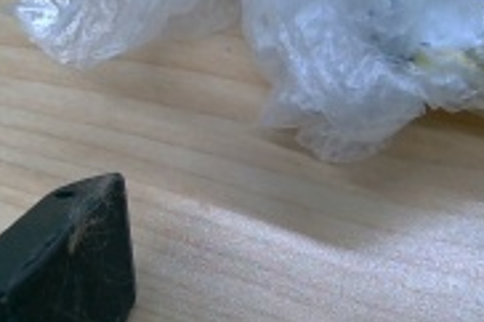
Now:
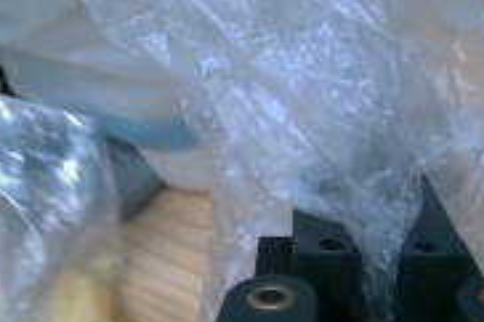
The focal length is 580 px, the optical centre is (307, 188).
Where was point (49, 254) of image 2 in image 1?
out of view
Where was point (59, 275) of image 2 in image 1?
out of view
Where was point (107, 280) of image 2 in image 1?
out of view
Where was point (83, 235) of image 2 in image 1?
out of view
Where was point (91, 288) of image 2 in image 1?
out of view
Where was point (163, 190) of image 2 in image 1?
out of view
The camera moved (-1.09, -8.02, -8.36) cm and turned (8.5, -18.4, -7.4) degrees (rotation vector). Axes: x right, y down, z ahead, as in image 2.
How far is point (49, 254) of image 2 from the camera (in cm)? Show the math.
Match in image 1: out of view, so can't triangulate
Depth ≈ 24.2 cm
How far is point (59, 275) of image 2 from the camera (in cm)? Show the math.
Match in image 1: out of view, so can't triangulate
Depth ≈ 24.2 cm
